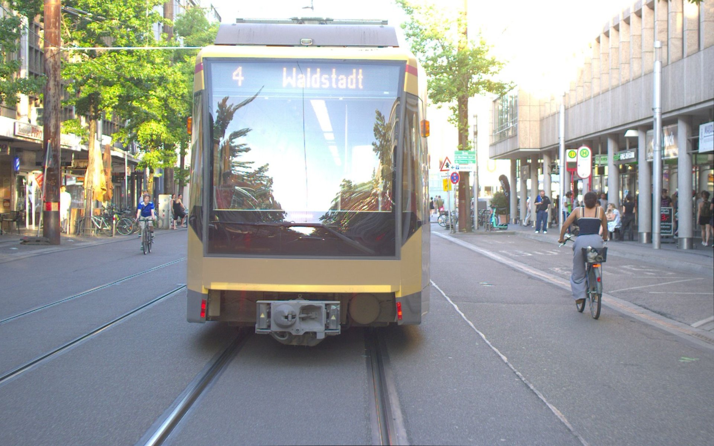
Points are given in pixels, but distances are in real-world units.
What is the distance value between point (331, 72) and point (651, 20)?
31.4 metres

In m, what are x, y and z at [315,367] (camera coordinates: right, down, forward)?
(-0.35, 1.33, 11.45)

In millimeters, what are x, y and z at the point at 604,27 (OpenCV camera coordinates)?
(9437, -7182, 48186)

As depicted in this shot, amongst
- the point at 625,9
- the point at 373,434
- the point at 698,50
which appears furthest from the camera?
the point at 625,9

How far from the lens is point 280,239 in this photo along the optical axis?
11.5 meters

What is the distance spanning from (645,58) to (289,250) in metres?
32.1

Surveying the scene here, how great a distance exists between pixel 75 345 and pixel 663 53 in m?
29.9

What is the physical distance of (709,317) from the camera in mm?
17493

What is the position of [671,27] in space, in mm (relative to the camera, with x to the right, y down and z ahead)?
(9445, -5653, 37987)

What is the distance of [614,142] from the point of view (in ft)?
183

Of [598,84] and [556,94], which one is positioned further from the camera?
[556,94]

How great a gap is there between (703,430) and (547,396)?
1530 millimetres

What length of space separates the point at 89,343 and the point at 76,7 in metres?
27.5

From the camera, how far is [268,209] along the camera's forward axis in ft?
45.0

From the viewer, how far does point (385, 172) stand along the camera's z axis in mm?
17003

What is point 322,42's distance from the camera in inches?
488

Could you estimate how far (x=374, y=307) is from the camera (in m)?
12.1

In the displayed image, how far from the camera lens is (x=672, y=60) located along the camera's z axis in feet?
120

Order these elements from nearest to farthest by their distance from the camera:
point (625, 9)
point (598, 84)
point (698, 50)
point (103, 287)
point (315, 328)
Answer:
point (315, 328) → point (103, 287) → point (698, 50) → point (625, 9) → point (598, 84)

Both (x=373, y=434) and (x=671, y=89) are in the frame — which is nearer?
(x=373, y=434)

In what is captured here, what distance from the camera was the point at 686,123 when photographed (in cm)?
4070

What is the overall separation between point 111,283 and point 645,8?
80.0 feet

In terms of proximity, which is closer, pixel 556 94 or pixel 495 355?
pixel 495 355
